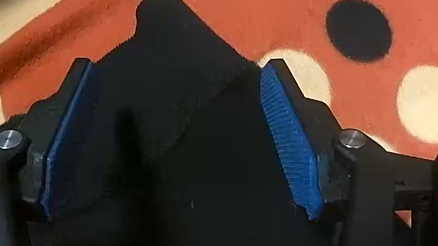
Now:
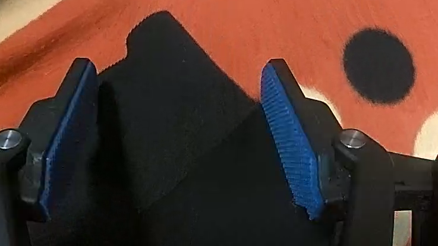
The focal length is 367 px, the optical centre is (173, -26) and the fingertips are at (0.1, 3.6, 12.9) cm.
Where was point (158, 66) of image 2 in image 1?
[163, 47]
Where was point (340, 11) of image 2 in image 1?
out of view
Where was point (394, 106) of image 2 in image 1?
[375, 63]
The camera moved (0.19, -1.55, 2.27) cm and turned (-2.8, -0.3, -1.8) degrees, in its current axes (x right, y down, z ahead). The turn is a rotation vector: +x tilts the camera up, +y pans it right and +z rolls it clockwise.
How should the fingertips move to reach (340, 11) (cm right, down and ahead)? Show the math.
Match in image 1: out of view, so can't triangulate
Depth ≈ 13.7 cm
Right of the camera ≈ 6.7 cm
Down from the camera ≈ 1.5 cm
Offset = (right, down, depth) - fingertips = (6.7, 1.5, 13.7) - (0.1, 3.6, 12.9) = (6.6, -2.1, 0.8) cm
If I closed now, would that point be between the fingertips? no
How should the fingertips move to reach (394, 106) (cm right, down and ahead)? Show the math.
Match in image 1: (375, 63)
Lens distortion: too large to triangulate
Depth ≈ 11.5 cm
Right of the camera ≈ 8.5 cm
Down from the camera ≈ 5.0 cm
Offset = (right, down, depth) - fingertips = (8.5, 5.0, 11.5) - (0.1, 3.6, 12.9) = (8.4, 1.4, -1.4) cm
If I closed now, would that point be between the fingertips? no
